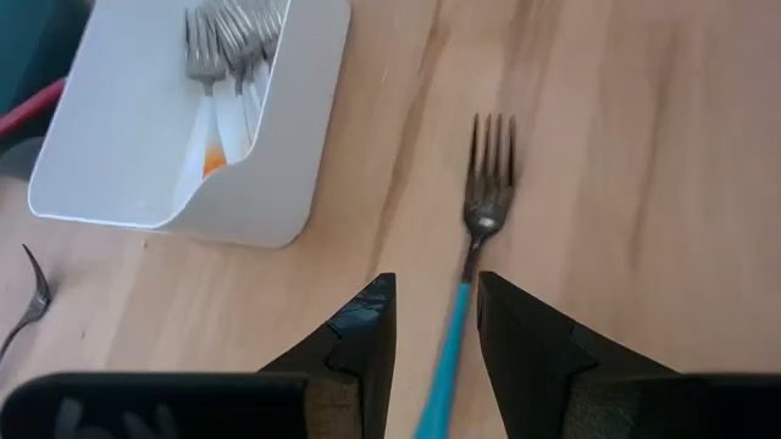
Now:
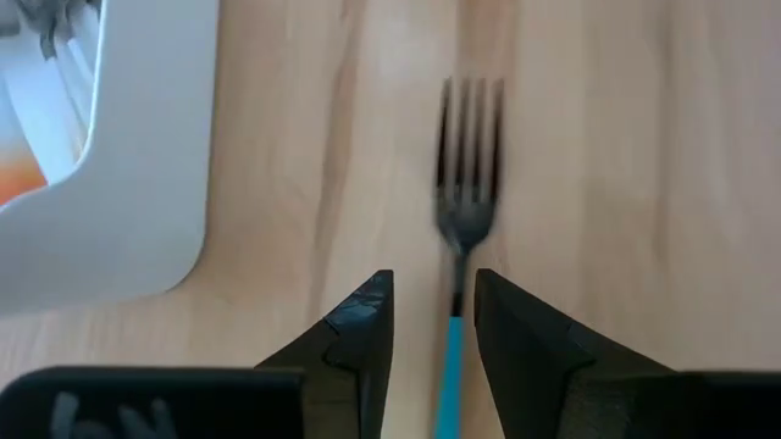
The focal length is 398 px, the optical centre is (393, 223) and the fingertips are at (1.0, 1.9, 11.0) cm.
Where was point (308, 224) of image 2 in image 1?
[376, 211]
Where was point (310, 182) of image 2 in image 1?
[383, 180]
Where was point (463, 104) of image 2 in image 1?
[487, 133]
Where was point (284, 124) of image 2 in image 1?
[372, 139]
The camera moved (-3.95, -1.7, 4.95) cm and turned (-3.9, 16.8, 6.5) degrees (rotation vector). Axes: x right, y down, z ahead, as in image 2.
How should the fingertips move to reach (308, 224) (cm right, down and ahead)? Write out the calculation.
Match in image 1: (376, 211)
Lens distortion: small
Corrected for the turn = (376, 211) rotated by (3.9, -16.8, -6.5) degrees = (251, 191)
Shift in x = 251 - 308 = -57 px
Pixels from centre = 251 - 393 = -142 px
Depth = (focal length * move right - pixels from centre * move ahead) / shift = (398 * (-3.95) - (-142) * 4.95) / (-57) = (-1572.1 - (-702.9)) / (-57) = -869.2 / (-57) = 15.2 cm
Right of the camera = (x - centre x) * depth / focal length = (308 - 393) * 15.2 / 398 = -3.2 cm
Down from the camera = (y - centre y) * depth / focal length = (224 - 223) * 15.2 / 398 = 0.0 cm
Offset = (right, down, depth) - fingertips = (-3.2, 0.0, 15.2) - (1.0, 1.9, 11.0) = (-4.2, -1.9, 4.2) cm
If I closed now, would that point be between the fingertips? no
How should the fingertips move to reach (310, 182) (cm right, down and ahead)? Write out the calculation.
Match in image 1: (383, 180)
Lens distortion: small
Corrected for the turn = (383, 180) rotated by (3.9, -16.8, -6.5) degrees = (254, 158)
Shift in x = 254 - 310 = -56 px
Pixels from centre = 254 - 393 = -139 px
Depth = (focal length * move right - pixels from centre * move ahead) / shift = (398 * (-3.95) - (-139) * 4.95) / (-56) = (-1572.1 - (-688.05)) / (-56) = -884.05 / (-56) = 15.8 cm
Right of the camera = (x - centre x) * depth / focal length = (310 - 393) * 15.8 / 398 = -3.3 cm
Down from the camera = (y - centre y) * depth / focal length = (182 - 223) * 15.8 / 398 = -1.6 cm
Offset = (right, down, depth) - fingertips = (-3.3, -1.6, 15.8) - (1.0, 1.9, 11.0) = (-4.3, -3.5, 4.8) cm
If I closed now, would that point be between the fingertips? no
